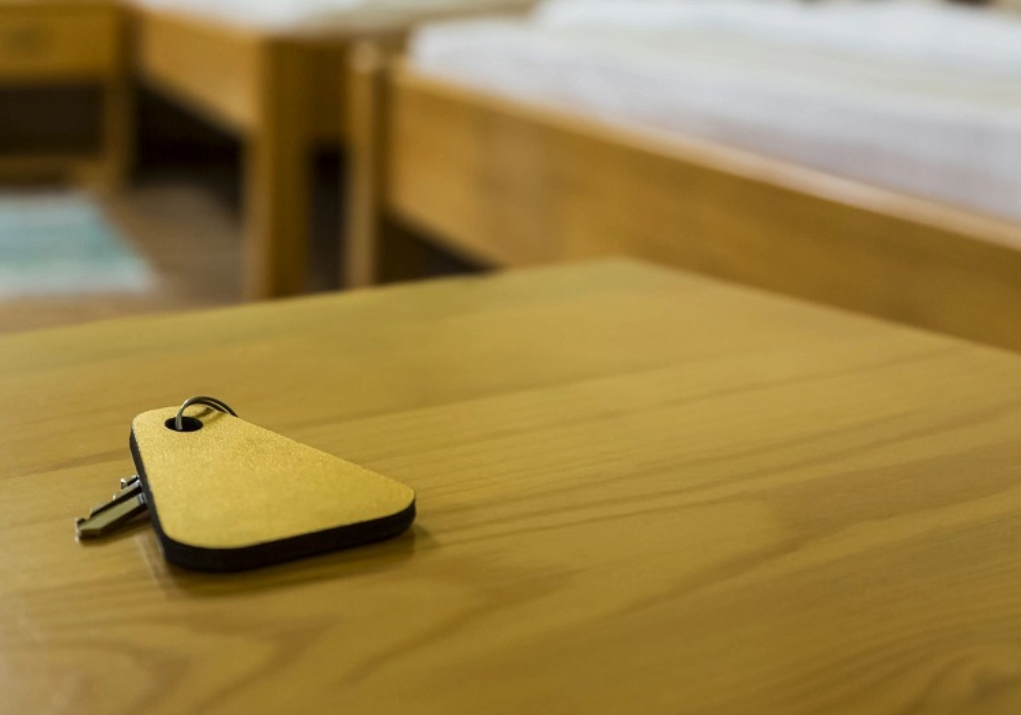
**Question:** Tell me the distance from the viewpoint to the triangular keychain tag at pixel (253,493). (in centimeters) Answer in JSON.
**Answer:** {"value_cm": 45.5}

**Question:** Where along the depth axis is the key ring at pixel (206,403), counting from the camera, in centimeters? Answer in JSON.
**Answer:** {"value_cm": 51.0}

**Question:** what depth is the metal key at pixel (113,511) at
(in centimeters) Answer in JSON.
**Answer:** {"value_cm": 45.4}

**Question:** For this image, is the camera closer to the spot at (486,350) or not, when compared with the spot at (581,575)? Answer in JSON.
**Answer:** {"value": false}

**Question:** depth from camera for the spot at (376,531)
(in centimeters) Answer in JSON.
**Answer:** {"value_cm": 45.2}

